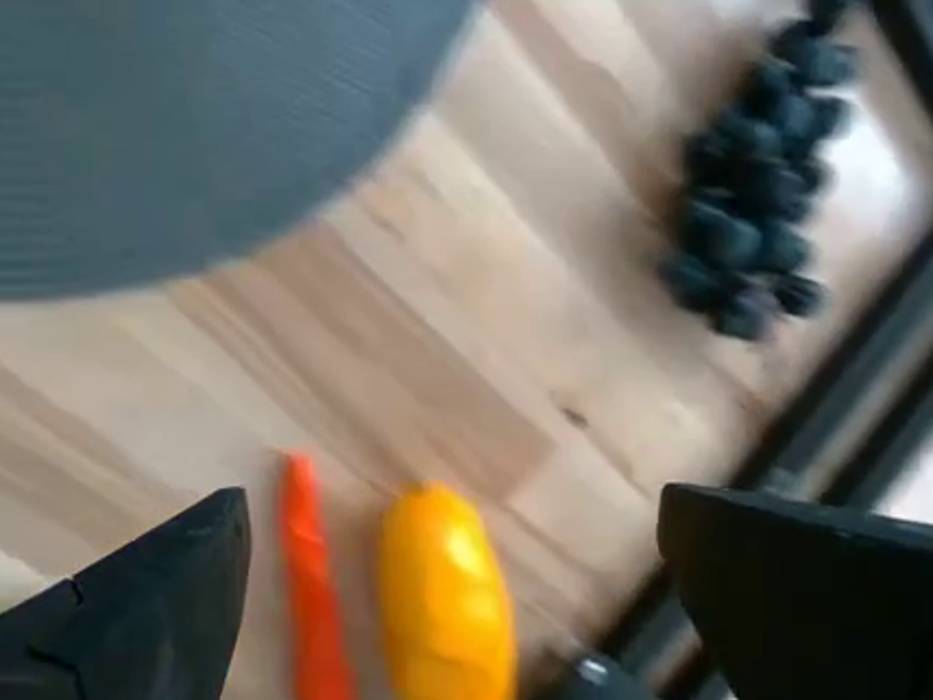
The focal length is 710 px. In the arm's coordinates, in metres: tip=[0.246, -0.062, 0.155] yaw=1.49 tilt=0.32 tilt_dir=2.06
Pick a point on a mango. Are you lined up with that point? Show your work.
Mango: at (445, 622)
Spot straight below the gripper: (301, 360)
Offset right in the image: about 0.045 m
Offset up in the image: about -0.093 m
Image right, in the arm's axes = (cos(yaw), sin(yaw)) = (cos(1.49), sin(1.49)) = (0.081, 0.997)
Image up, in the arm's axes = (-sin(yaw), cos(yaw)) = (-0.997, 0.081)
Move = offset right * image right + offset up * image up = 0.045 * (0.081, 0.997) + (-0.093) * (-0.997, 0.081) = (0.096, 0.037) m
Target = tip + move = (0.246, -0.062) + (0.096, 0.037) = (0.342, -0.025) m
Distance to move = sqrt(0.096^2 + 0.037^2) = 0.103 m
Lined up (within 0.02 m)? 0.103 >= 0.02, so no
